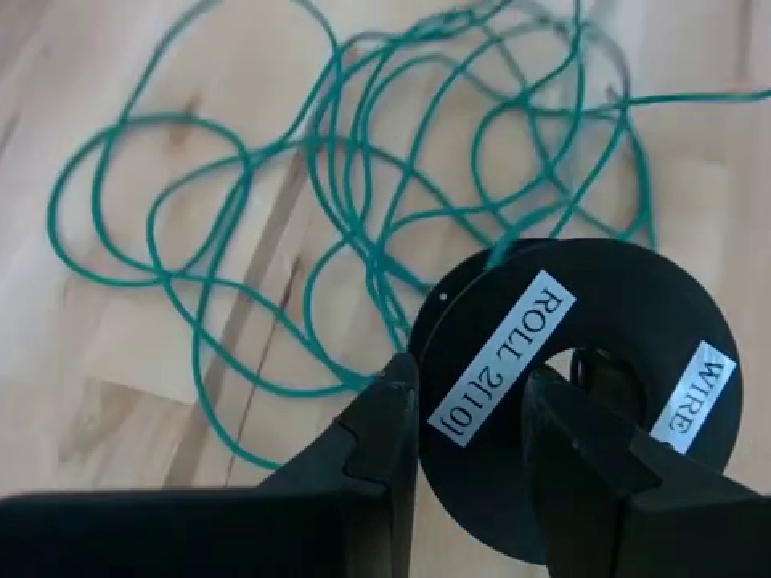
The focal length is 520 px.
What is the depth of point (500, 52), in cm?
23.1
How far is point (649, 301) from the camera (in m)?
0.107
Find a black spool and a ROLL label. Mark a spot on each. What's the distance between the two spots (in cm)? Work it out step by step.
Black spool: pixel (644, 313), depth ≈ 10.7 cm
ROLL label: pixel (487, 379), depth ≈ 10.2 cm
Offset across the image ≈ 3.5 cm
Depth offset = 10.7 - 10.2 = 0.5 cm
Total distance = sqrt(offset across the image^2 + depth offset^2) = sqrt(3.5^2 + 0.5^2) = 3.5 cm
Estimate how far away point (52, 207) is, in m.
0.205
